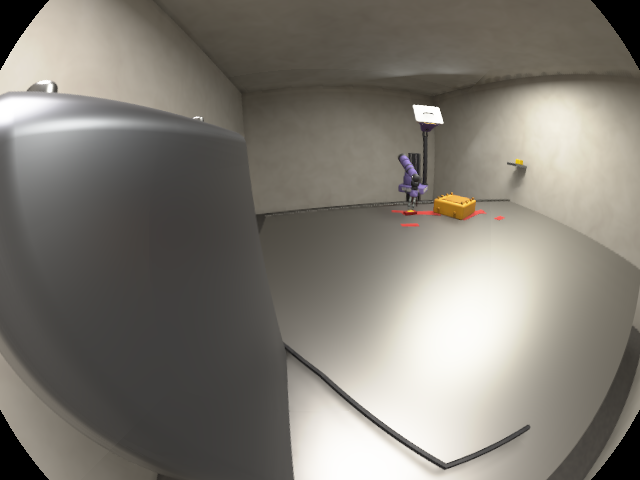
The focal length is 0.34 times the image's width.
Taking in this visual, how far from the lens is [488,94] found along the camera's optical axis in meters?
2.530

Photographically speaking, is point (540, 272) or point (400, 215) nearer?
point (540, 272)

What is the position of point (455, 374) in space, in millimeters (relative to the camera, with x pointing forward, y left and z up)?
(448, -380, -378)

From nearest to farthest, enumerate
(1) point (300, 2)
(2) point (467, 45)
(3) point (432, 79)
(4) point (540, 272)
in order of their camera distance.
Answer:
(4) point (540, 272)
(1) point (300, 2)
(2) point (467, 45)
(3) point (432, 79)

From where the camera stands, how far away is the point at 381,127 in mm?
4428

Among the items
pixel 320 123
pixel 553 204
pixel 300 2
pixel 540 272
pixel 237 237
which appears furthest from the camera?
pixel 320 123

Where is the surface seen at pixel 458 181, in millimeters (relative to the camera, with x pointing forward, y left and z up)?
(4114, -3121, 1318)

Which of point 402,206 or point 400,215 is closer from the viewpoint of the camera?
point 400,215

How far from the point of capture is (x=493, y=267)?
897 millimetres

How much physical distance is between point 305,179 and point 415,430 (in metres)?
4.760

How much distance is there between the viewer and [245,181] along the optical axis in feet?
1.088

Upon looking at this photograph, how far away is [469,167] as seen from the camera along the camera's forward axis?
12.018ft

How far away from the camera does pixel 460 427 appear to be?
30.1cm

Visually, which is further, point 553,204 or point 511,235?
point 553,204

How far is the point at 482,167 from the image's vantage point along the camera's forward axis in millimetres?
3287

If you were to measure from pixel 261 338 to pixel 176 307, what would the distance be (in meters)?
0.234

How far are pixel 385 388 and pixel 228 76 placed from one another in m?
4.138

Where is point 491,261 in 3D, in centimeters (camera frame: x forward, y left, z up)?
(95.1, -95.6, -12.0)

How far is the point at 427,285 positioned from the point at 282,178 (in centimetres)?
429.0

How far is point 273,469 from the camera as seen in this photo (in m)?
0.170

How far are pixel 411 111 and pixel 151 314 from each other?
5.752 meters

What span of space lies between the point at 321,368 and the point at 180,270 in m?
0.554

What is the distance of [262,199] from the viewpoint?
4.758 m
